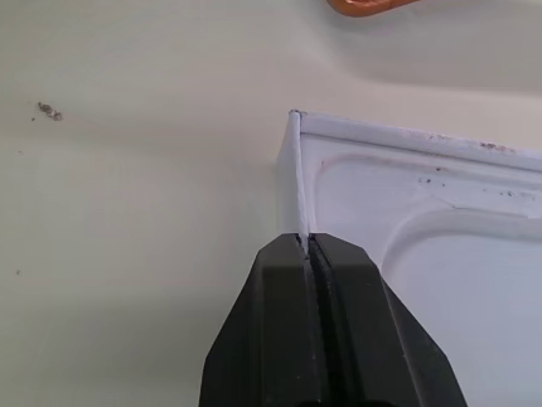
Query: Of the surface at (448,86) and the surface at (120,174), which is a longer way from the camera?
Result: The surface at (448,86).
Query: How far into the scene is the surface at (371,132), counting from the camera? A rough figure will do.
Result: 5 inches.
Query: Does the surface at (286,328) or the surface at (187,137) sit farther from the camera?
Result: The surface at (187,137).
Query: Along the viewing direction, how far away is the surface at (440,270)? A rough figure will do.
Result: 5 inches.
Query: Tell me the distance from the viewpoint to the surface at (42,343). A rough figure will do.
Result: 4 inches.
